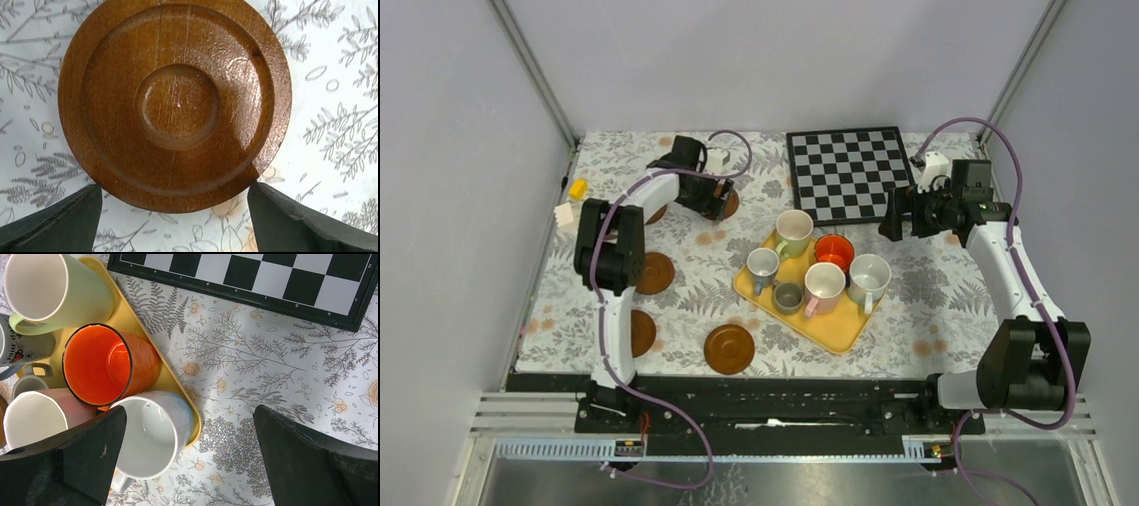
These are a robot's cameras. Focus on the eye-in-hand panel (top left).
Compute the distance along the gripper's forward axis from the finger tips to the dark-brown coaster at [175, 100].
Roughly 0.9 in.
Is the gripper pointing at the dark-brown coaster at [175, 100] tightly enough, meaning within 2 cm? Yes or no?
No
